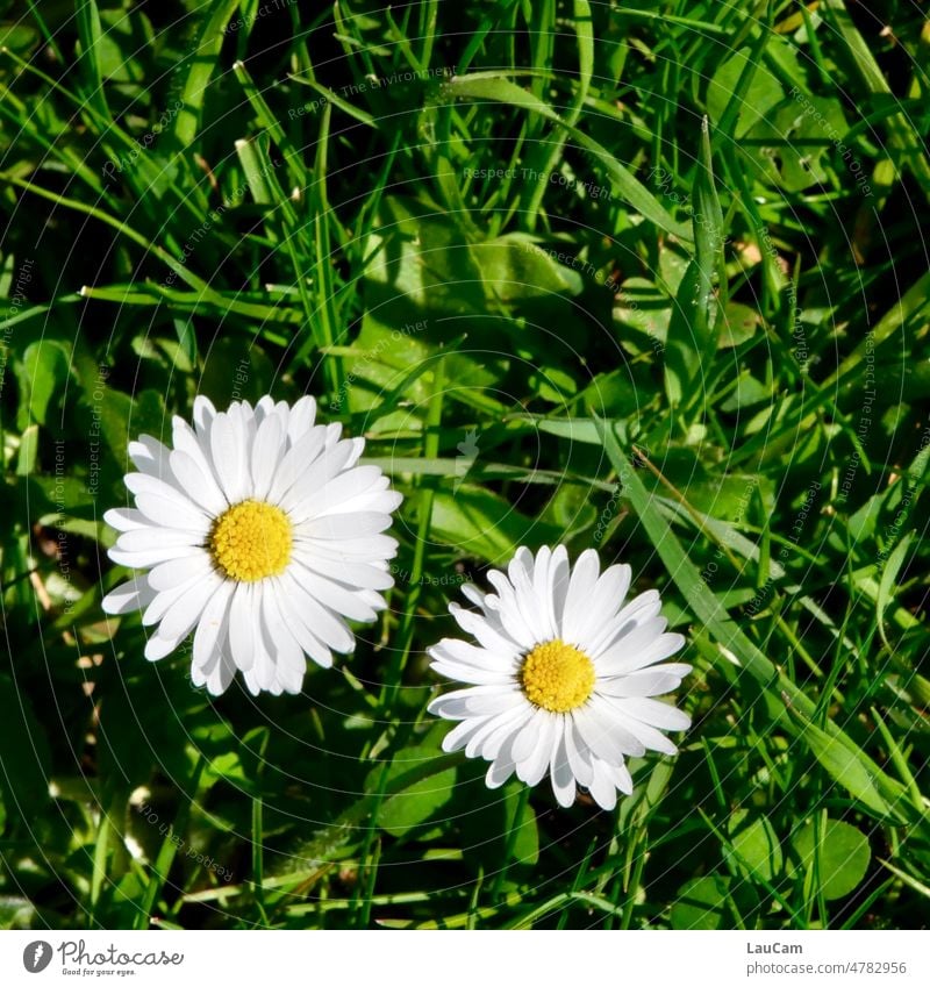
Measure the width of the daisy flower at (x=254, y=543) from the image.
Probably around 2.6 cm.
